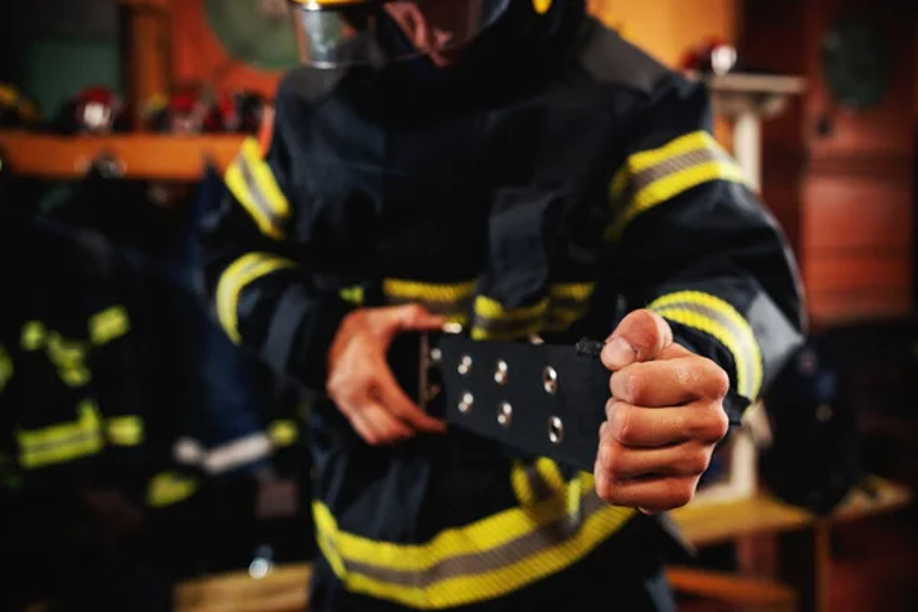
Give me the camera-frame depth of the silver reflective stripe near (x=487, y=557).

4.6 feet

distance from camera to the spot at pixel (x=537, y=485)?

4.6 feet

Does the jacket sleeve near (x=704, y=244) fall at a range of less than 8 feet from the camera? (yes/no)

yes

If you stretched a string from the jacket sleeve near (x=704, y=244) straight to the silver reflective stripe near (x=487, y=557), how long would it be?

1.4 feet

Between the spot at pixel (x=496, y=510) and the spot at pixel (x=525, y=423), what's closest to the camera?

the spot at pixel (x=525, y=423)

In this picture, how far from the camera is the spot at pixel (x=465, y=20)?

4.5 feet

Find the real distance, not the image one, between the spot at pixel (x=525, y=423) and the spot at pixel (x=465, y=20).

1.6 feet

